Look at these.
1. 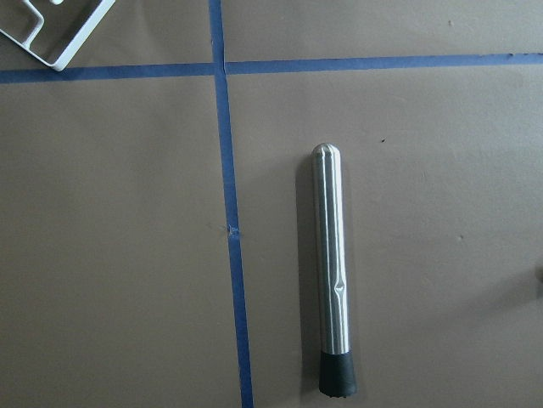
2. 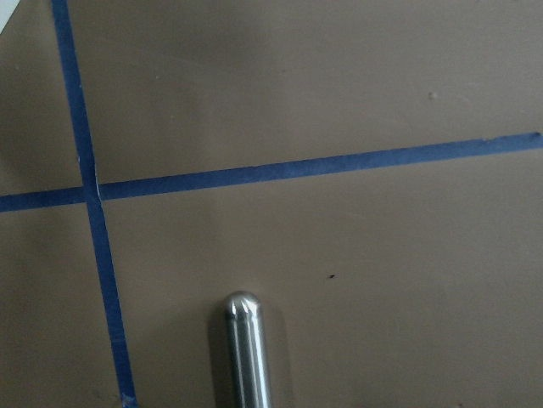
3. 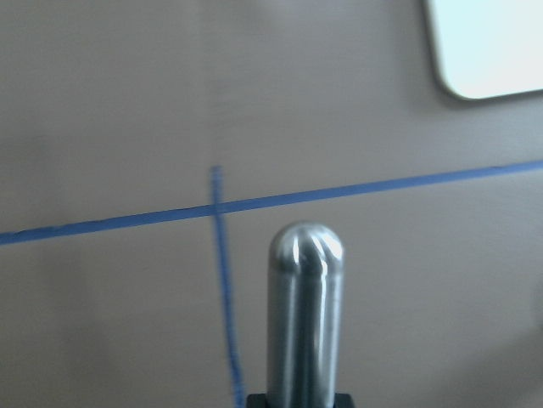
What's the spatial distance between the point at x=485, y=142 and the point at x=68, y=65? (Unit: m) About 0.377 meters.
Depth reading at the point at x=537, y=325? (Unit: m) About 0.392 meters.
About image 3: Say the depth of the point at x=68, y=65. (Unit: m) About 0.313 meters.
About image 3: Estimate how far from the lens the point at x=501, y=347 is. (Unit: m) About 0.385 meters.
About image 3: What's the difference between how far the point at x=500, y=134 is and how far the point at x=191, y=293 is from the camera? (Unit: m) About 0.051 meters.
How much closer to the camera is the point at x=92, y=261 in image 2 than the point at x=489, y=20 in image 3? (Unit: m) 0.137 meters.
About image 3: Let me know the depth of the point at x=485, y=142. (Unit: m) About 0.380 meters.
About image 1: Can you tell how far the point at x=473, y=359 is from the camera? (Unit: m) About 0.369 meters.
